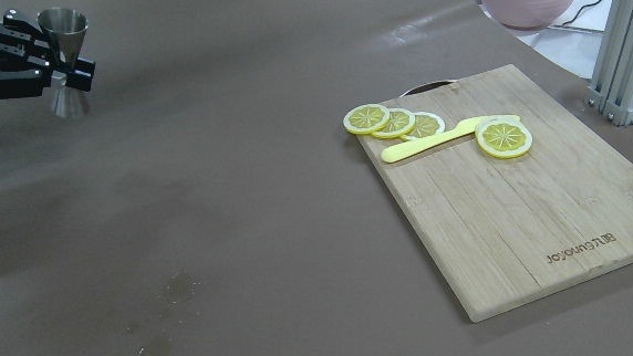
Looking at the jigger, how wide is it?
Around 4.2 centimetres.
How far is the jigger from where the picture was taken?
Around 54.2 centimetres.
